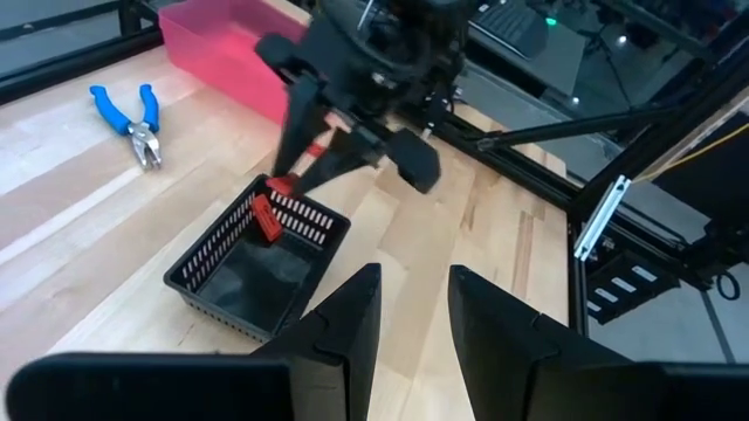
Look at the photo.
the black basket near (246, 278) left or right of hand	Left
the pliers left or right of hand	Left
fingertip plane to the pliers	34.4 cm
measured depth of the black basket near (246, 278)	38.7 cm
